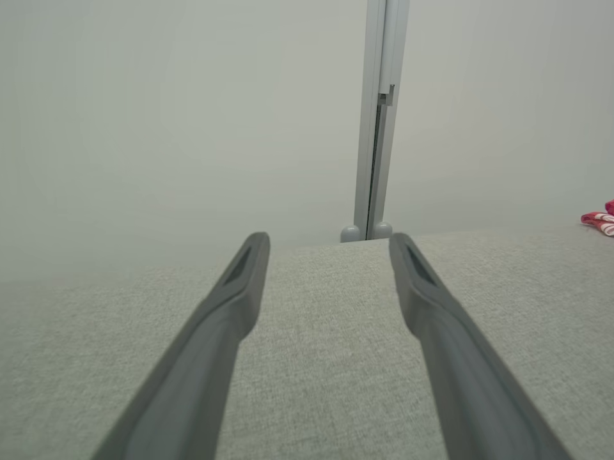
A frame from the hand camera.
Prompt: Next: pixel [26, 398] or pixel [320, 158], which is closer to the camera?
Response: pixel [26, 398]

Prompt: Pixel [320, 158] and pixel [422, 290]: distance? Report lengths in centimetres.
Response: about 50.3 centimetres

Prompt: Pixel [422, 290] is how far from the camera? Report lengths in centimetres.
Response: about 7.6 centimetres

Prompt: From the camera's viewpoint, is pixel [381, 260] closer in than pixel [373, 72]? (Y/N)
Response: Y

Prompt: From the camera's point of view, is pixel [359, 276] more than 50 centimetres away? (Y/N)
Response: N

Prompt: please estimate depth for pixel [20, 346]
Report lengths in centimetres.
Response: about 22.2 centimetres

Prompt: What distance separates pixel [26, 398] from pixel [359, 276]? Report lengths in centimetres.
Response: about 22.2 centimetres

Prompt: How far is pixel [20, 346] away from pixel [373, 72]? Report lengths in centimetres.
Response: about 53.8 centimetres

